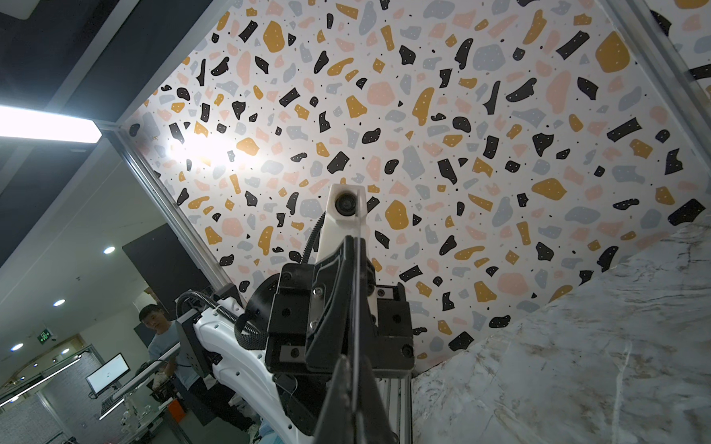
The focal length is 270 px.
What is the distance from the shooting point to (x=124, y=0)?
155.2cm

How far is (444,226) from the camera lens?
62.8 centimetres

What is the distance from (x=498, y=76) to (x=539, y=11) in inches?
4.85

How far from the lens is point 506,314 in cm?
62.3

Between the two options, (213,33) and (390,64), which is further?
(213,33)

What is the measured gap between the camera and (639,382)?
0.337m

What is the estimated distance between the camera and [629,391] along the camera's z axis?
337 millimetres

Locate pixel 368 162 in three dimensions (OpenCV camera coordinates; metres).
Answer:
(0.032, -0.134, 0.641)

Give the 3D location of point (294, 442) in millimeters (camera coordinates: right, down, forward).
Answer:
(-80, 271, 363)

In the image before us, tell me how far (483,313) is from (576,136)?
398 mm

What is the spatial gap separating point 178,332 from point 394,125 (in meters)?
0.544

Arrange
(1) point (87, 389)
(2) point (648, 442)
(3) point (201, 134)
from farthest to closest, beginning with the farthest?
(1) point (87, 389) → (3) point (201, 134) → (2) point (648, 442)

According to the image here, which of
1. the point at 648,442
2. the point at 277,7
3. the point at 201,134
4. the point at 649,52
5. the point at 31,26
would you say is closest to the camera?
the point at 648,442

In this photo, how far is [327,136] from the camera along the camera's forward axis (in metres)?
0.652

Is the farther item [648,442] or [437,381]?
[437,381]

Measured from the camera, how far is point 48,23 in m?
1.558

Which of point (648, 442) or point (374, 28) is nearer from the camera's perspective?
point (648, 442)

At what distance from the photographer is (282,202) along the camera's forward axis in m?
0.698

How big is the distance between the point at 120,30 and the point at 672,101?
2.693 m

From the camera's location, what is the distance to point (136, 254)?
780 millimetres

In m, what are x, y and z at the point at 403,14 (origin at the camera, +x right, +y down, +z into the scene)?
(0.104, -0.419, 0.573)

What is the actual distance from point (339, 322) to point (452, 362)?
529mm

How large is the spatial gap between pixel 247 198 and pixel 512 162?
0.638m
